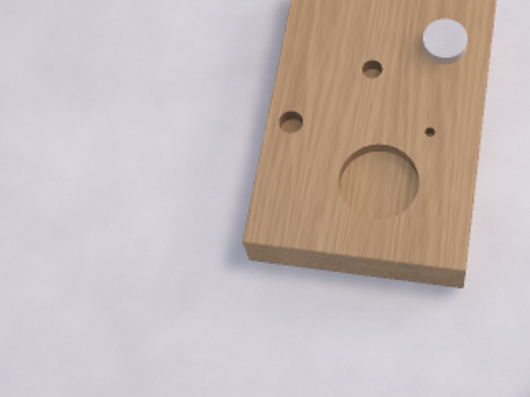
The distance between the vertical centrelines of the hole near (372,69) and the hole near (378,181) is 0.059 m.
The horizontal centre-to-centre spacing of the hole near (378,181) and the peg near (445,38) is 0.079 m.
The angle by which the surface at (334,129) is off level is 0°.
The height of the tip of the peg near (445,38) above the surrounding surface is 0.007 m.
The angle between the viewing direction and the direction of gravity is 22°.
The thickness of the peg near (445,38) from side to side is 0.022 m.
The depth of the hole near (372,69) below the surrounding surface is 0.009 m.
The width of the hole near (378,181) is 0.038 m.
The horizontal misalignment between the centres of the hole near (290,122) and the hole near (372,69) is 0.048 m.
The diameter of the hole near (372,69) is 0.010 m.
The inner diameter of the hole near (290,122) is 0.012 m.
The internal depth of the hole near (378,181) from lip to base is 0.008 m.
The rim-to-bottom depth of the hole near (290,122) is 0.009 m.
